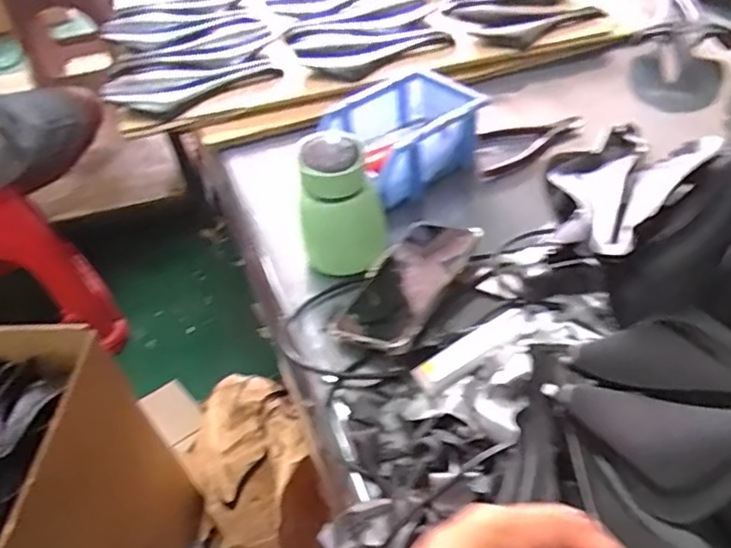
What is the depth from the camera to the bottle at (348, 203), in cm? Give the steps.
Edge pixels: (327, 130), (351, 277)
Real size across the line of sight ≈ 13.9 cm
Apparent size = √((351 - 327)² + (277 - 130)²) = 149 px
Focal length ≈ 620 px
Depth = focal length × real size / apparent size = 620 × 13.9 / 149 = 57.8 cm
